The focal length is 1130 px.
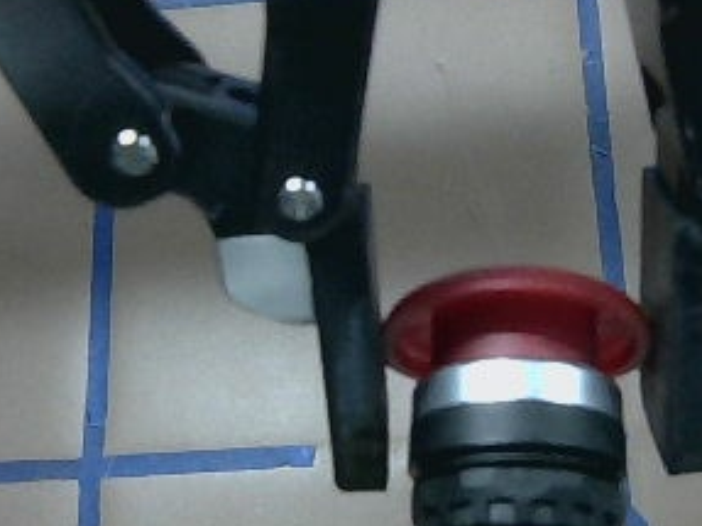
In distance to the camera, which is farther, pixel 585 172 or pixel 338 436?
pixel 585 172

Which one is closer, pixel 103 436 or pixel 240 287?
pixel 240 287

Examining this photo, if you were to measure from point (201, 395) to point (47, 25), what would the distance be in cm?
40.1

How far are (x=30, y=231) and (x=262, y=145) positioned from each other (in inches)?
17.94

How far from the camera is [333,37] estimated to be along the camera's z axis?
0.406 ft

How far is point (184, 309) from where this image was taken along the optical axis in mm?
535

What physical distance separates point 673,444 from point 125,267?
0.424 meters

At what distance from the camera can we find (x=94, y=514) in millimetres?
508

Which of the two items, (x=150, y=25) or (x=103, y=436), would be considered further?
(x=103, y=436)

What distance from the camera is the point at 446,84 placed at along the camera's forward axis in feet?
1.813

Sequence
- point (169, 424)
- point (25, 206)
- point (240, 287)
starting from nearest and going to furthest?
point (240, 287), point (169, 424), point (25, 206)

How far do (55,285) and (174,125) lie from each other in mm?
433

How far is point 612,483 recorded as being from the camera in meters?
0.156

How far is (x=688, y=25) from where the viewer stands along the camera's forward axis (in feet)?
0.392

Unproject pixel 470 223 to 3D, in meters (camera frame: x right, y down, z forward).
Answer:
(0.056, -0.018, 0.524)

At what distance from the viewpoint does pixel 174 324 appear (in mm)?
533

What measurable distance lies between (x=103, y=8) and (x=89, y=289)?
1.390 ft

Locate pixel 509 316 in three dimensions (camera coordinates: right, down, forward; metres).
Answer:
(0.023, 0.008, 0.164)

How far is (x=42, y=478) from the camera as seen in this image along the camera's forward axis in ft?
1.703

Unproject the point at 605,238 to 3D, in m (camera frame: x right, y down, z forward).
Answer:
(0.116, -0.011, 0.509)

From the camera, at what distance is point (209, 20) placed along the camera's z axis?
0.590m

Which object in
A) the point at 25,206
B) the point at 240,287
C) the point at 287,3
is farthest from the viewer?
the point at 25,206
